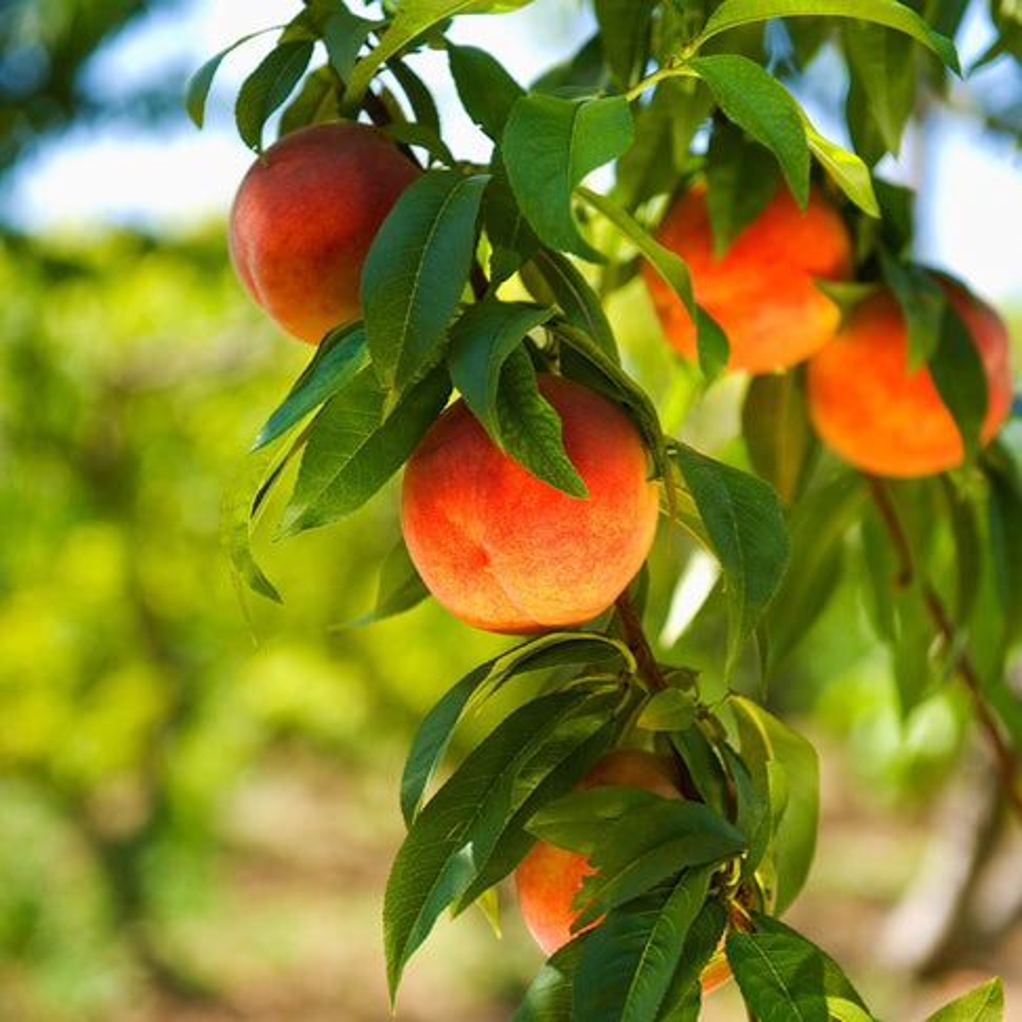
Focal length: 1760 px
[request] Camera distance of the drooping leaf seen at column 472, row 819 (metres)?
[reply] It's roughly 0.501 m from the lens.
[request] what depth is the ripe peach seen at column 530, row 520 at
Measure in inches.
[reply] I'd estimate 19.6 in.
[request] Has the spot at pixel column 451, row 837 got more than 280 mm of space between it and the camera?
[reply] Yes.
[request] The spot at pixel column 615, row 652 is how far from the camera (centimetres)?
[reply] 53.1 cm, roughly.
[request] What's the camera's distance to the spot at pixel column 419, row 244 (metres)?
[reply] Maybe 0.471 m.
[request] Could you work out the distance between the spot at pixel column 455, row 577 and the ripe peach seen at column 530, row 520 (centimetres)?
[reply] Looks like 3.2 cm.
